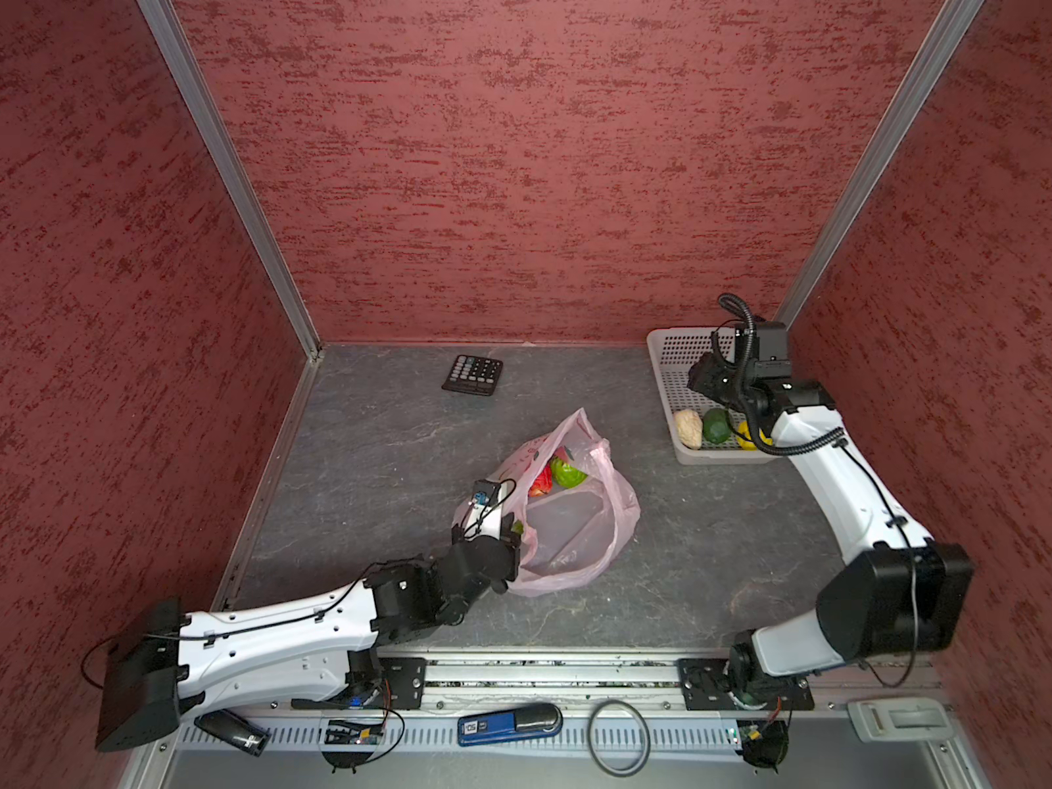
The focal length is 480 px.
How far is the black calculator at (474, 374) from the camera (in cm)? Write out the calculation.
Edge pixels: (448, 370), (499, 379)
Real size ≈ 12.6 cm
Size in pixels = √((499 − 448)² + (379 − 370)²) = 52 px
Distance from the camera = focal length × real size / size in pixels = 480 × 12.6 / 52 = 116.3 cm
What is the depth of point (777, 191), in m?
0.952
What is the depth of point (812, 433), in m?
0.541
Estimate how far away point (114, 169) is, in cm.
66.4
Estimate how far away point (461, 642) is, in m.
0.795
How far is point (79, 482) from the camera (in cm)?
60.6
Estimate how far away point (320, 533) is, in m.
0.911
